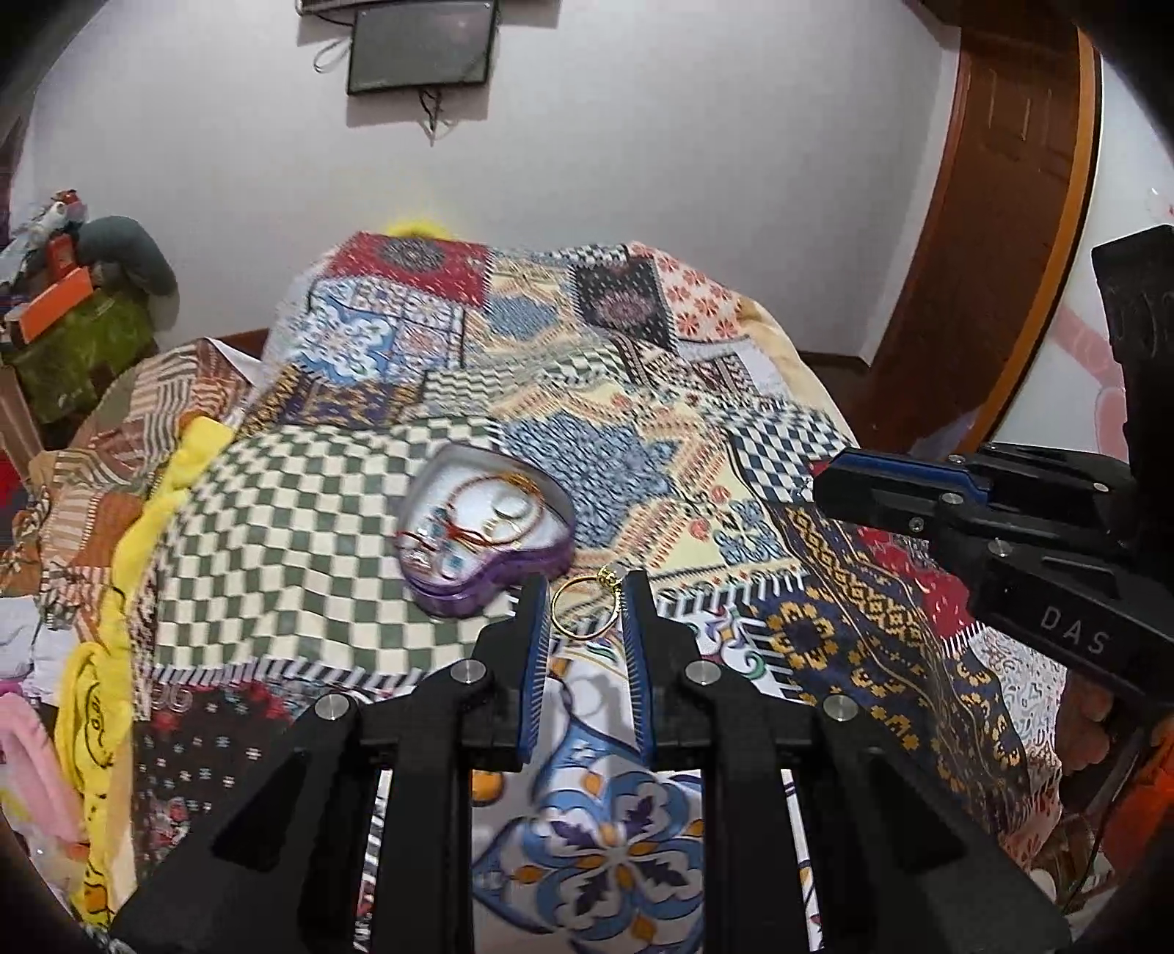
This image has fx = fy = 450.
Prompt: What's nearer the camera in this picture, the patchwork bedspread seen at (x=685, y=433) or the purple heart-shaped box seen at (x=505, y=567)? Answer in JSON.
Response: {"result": "purple heart-shaped box"}

